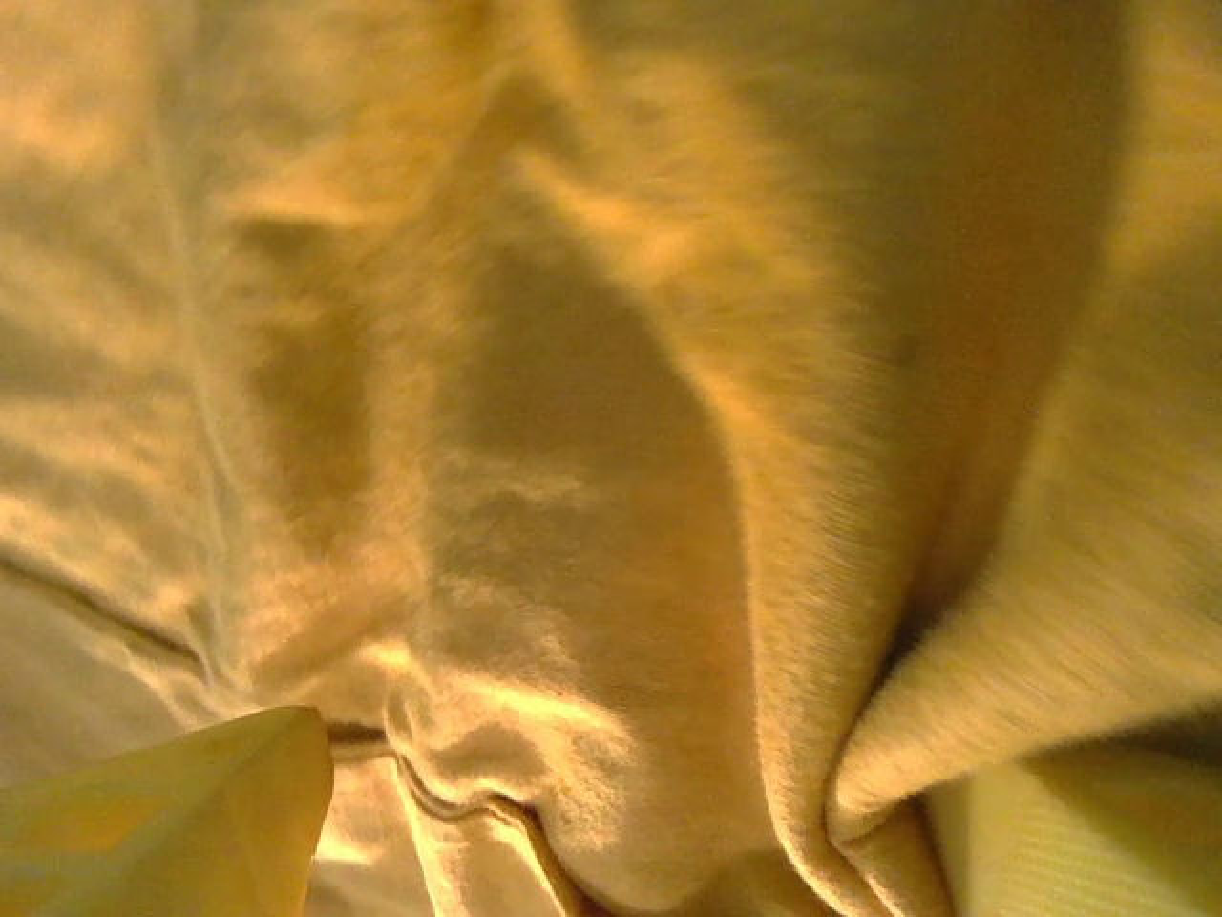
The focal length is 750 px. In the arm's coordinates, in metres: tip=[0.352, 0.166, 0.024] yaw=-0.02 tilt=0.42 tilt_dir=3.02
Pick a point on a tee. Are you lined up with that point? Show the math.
Tee: pixel (571, 478)
Spot straight below the gripper: (643, 711)
Gap right in the image ≈ -0.012 m
Gap up in the image ≈ 0.030 m
Image right, in the arm's axes = (cos(yaw), sin(yaw)) = (cos(-0.02), sin(-0.02)) = (1.000, -0.020)
Image up, in the arm's axes = (-sin(yaw), cos(yaw)) = (0.020, 1.000)
Move = gap right * image right + gap up * image up = -0.012 * (1.000, -0.020) + 0.030 * (0.020, 1.000) = (-0.011, 0.030) m
Target = tip + move = (0.352, 0.166) + (-0.011, 0.030) = (0.341, 0.196) m
Length of the move = sqrt((-0.011)^2 + 0.030^2) = 0.032 m
Lined up (within 0.02 m)? 0.032 >= 0.02, so no
